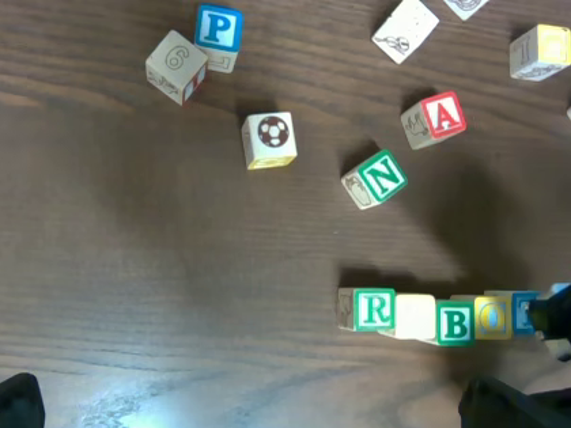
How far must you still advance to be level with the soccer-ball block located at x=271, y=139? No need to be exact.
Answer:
Something like 22 cm.
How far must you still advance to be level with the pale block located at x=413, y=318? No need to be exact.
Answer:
Something like 18 cm.
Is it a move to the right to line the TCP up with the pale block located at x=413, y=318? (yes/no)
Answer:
Yes.
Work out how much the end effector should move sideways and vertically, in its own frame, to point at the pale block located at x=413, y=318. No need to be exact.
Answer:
Move 11 cm to the right and 10 cm down.
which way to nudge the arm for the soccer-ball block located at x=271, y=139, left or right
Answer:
Right!
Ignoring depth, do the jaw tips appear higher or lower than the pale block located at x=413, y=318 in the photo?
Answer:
The jaw tips are lower in the photo.
